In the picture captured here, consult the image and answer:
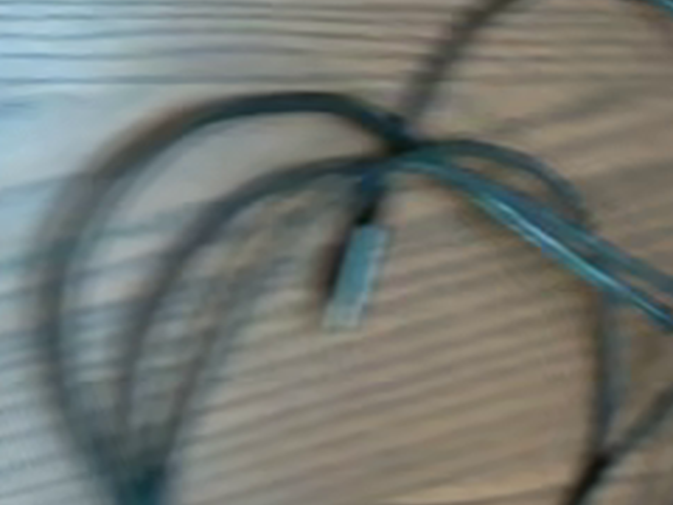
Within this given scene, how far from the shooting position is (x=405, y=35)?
0.836ft

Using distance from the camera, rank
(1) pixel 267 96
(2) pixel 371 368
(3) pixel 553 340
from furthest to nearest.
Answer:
(3) pixel 553 340, (2) pixel 371 368, (1) pixel 267 96

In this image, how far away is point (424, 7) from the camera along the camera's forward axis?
0.257 m

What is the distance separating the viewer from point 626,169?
0.305m

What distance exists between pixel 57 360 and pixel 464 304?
12.3cm

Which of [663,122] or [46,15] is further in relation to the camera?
[663,122]

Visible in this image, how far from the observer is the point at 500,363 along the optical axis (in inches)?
11.45

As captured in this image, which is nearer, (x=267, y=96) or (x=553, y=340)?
(x=267, y=96)

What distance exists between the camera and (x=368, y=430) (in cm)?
26.8

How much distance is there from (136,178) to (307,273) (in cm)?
5.5

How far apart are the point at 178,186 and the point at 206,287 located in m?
0.027

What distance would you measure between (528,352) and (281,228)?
98 mm

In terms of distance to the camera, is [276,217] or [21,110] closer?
[21,110]

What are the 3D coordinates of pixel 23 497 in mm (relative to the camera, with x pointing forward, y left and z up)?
(215, 78, -61)

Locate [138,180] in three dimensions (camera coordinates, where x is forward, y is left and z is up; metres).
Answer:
(0.221, 0.049, 0.017)

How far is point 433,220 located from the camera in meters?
0.269

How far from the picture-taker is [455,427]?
285 millimetres

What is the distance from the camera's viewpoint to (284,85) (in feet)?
0.781

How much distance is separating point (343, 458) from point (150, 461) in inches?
2.39

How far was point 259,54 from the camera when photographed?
0.765ft

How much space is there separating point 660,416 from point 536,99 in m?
0.126

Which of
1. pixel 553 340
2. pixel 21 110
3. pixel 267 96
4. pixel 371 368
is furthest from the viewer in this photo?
pixel 553 340

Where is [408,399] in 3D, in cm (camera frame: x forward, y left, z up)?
(27.4, -2.0, -4.4)
